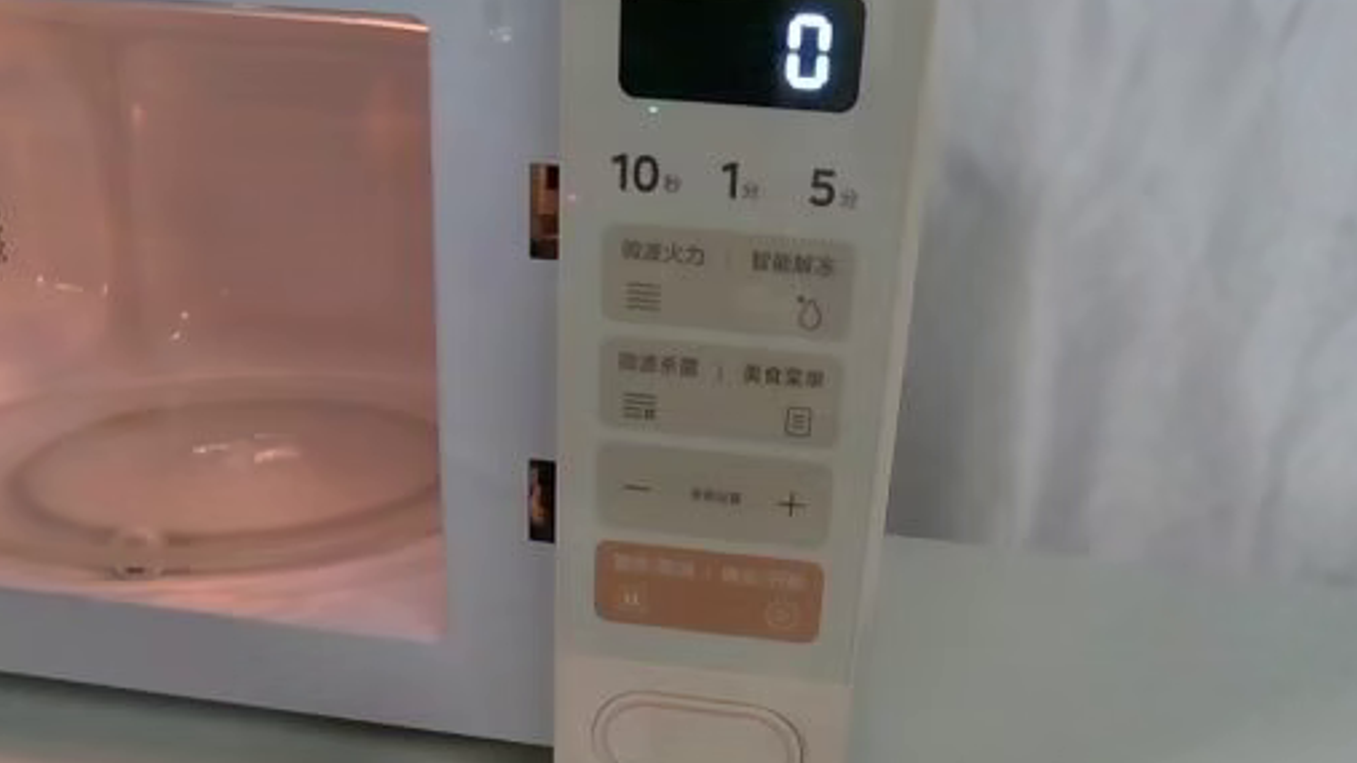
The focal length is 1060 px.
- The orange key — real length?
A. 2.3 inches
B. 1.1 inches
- A.
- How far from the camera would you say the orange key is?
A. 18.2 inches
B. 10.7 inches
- B.
